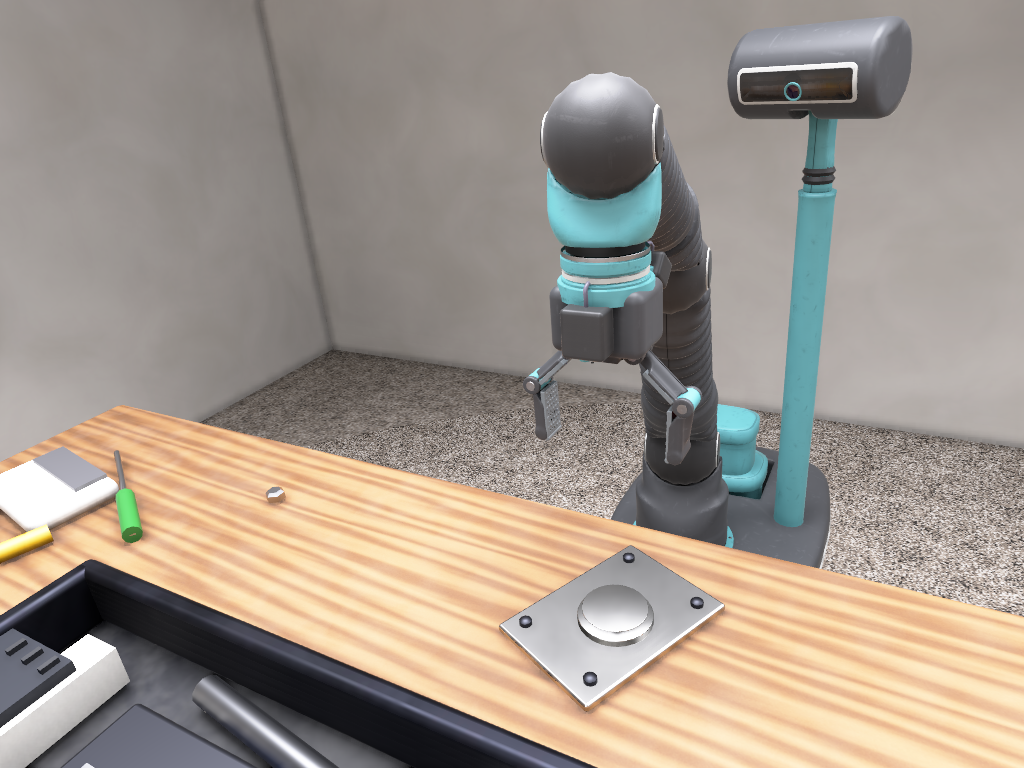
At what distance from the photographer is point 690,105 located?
2.212 metres

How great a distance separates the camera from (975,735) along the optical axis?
513 mm

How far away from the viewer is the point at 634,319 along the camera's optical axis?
0.484m

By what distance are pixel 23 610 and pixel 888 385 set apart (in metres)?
2.324

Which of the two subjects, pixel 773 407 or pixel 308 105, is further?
pixel 308 105

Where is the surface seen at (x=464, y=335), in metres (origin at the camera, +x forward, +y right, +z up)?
(3.027, -0.202, 0.206)

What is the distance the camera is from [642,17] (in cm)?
217.4

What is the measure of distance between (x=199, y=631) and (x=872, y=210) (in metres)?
2.116

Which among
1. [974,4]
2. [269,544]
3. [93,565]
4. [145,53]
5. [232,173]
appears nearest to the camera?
[93,565]

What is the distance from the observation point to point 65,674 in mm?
580

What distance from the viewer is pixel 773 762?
19.99 inches

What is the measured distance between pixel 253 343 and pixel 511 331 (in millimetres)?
1110

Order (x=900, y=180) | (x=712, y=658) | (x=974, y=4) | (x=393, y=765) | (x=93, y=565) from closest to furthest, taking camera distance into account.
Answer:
(x=393, y=765) < (x=712, y=658) < (x=93, y=565) < (x=974, y=4) < (x=900, y=180)

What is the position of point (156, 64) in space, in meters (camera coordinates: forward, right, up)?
(2.500, -1.249, 1.122)

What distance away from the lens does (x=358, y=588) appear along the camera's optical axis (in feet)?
2.357

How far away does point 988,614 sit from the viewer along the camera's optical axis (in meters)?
0.613

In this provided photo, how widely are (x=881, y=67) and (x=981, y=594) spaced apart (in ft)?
4.387

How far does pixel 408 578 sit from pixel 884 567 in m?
1.465

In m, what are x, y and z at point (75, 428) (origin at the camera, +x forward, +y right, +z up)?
(1.126, -0.691, -0.070)

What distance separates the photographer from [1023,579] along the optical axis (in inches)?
65.69

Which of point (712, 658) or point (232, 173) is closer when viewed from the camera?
point (712, 658)

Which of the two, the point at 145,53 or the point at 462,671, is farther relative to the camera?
the point at 145,53

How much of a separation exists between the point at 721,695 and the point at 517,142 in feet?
7.463
